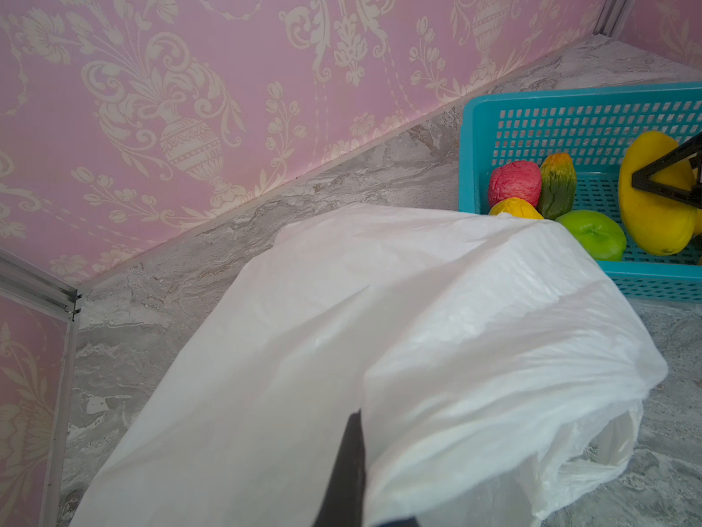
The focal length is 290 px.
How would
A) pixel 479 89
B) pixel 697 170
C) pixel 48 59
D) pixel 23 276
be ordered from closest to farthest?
pixel 697 170 < pixel 48 59 < pixel 23 276 < pixel 479 89

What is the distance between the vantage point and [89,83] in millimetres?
374

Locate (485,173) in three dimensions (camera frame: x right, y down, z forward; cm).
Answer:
(21.4, -13.4, 45.7)

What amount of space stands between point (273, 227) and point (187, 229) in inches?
7.14

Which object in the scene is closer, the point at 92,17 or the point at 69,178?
the point at 92,17

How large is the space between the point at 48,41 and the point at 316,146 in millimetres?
343

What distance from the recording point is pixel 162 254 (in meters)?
0.524

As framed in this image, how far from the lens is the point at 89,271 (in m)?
0.546

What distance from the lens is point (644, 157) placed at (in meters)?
0.297

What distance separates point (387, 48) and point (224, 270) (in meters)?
0.427

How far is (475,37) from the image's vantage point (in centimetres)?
52.8

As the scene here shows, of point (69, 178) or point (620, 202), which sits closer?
point (620, 202)

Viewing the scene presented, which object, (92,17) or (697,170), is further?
(92,17)

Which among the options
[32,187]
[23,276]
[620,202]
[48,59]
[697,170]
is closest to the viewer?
[697,170]

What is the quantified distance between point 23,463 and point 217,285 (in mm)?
305

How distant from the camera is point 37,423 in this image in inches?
17.27

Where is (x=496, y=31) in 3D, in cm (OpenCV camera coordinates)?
(27.4, -40.8, 53.6)

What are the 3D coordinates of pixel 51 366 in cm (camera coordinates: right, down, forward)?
(-46.7, 15.1, 49.3)

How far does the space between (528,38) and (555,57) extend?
2.94 inches

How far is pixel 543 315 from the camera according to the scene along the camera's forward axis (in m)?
0.102

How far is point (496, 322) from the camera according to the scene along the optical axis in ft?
0.335

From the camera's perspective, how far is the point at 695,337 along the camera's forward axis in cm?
29.4

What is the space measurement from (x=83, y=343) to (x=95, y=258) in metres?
0.147
